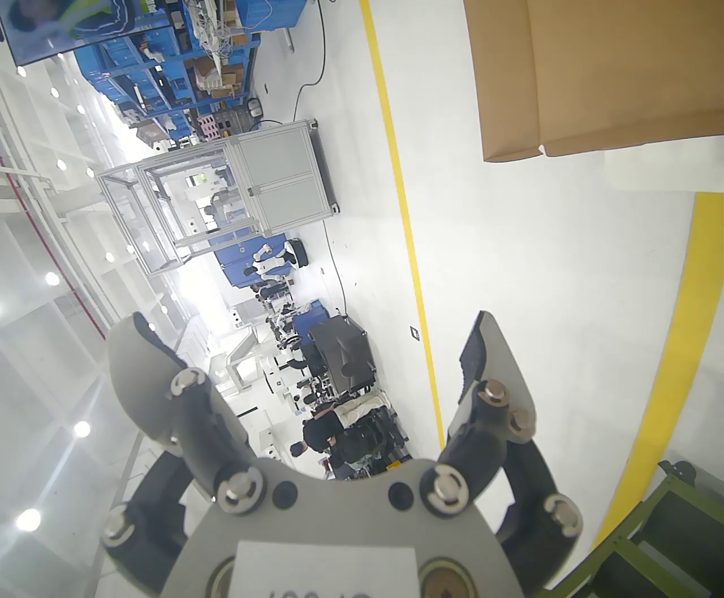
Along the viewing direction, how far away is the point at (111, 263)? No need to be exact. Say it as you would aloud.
Five hundred centimetres
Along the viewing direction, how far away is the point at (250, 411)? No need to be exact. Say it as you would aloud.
Six hundred centimetres
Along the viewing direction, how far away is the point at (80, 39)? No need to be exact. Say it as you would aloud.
One hundred seventy-five centimetres
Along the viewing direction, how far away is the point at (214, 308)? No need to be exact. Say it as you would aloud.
Six hundred sixty-five centimetres
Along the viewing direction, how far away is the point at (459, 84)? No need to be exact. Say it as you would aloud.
One hundred fourteen centimetres
